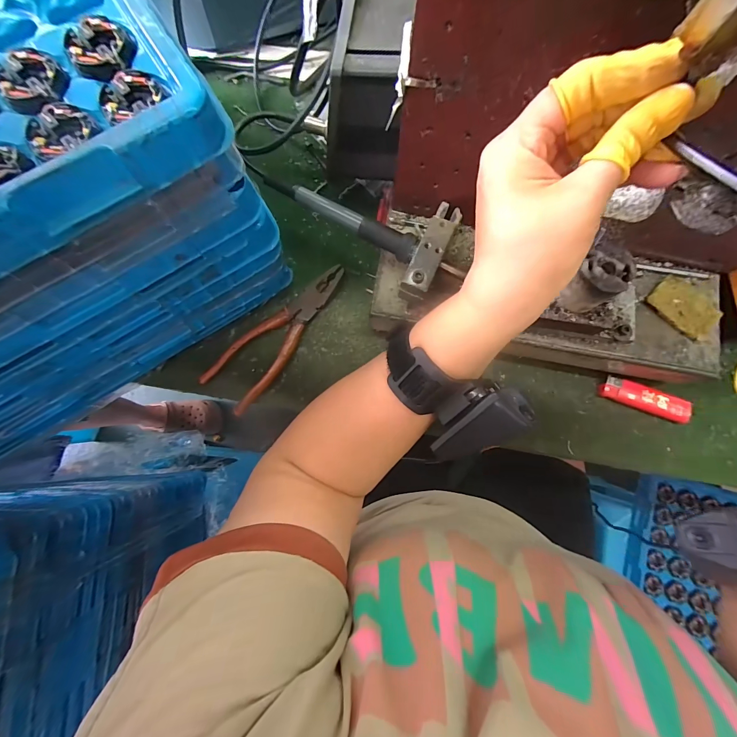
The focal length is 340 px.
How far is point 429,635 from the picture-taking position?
0.18 metres

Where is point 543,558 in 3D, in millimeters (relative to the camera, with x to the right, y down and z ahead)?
(139, 150, 267)

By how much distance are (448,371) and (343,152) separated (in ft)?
0.71

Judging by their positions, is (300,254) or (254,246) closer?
(254,246)

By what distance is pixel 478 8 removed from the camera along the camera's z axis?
178mm

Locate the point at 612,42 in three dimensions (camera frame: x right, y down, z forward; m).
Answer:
(0.128, -0.171, 0.177)

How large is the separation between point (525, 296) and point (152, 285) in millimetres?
232

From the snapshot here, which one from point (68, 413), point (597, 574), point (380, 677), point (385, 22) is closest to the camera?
point (380, 677)

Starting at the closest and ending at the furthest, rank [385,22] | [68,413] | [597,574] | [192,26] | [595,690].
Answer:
[595,690] → [385,22] → [597,574] → [68,413] → [192,26]

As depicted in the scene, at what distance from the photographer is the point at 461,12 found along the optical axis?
180 millimetres

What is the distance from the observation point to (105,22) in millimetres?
176

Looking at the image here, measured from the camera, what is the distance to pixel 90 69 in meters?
0.17

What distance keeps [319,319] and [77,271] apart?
18.9 cm

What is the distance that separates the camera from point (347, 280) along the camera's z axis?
34.6 cm

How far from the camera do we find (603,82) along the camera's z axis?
0.466ft

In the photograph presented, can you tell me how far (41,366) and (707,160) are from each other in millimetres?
390

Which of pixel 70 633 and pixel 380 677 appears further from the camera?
pixel 70 633

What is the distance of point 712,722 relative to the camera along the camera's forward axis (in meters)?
0.17

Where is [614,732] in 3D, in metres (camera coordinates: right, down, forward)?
(0.122, 0.181, 0.168)

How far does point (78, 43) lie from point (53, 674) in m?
0.47

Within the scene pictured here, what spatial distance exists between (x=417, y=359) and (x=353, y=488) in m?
0.13

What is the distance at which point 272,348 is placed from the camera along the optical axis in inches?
13.25
